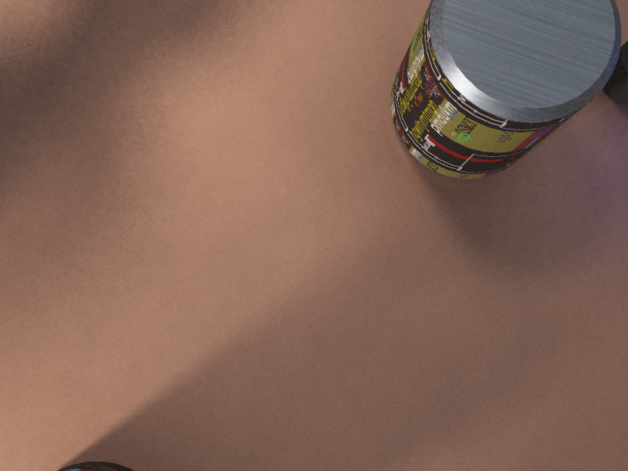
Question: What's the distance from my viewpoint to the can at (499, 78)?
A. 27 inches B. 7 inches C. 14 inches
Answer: C

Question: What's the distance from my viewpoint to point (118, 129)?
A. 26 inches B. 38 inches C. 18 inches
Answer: C

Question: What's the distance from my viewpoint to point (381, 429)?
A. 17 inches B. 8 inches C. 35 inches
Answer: A

